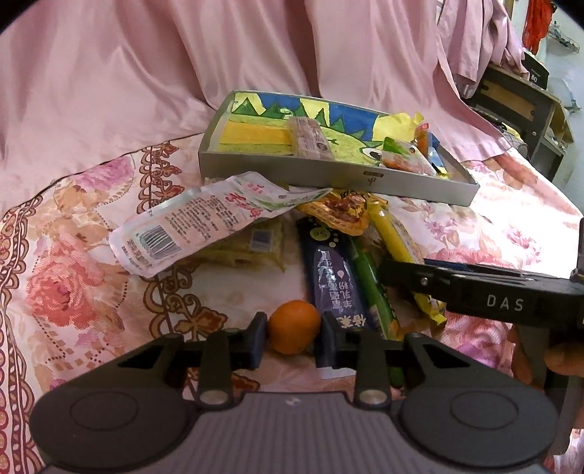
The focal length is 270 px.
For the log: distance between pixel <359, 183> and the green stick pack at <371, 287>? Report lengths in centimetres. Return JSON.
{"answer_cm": 13.5}
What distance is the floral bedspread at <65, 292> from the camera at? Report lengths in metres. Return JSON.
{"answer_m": 0.144}
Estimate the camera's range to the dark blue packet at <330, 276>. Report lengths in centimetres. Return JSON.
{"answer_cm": 19.3}
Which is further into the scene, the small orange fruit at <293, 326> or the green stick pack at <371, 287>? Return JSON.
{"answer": "green stick pack"}
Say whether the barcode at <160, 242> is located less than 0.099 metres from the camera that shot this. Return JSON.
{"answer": false}
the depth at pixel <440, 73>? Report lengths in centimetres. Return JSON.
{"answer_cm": 44.8}
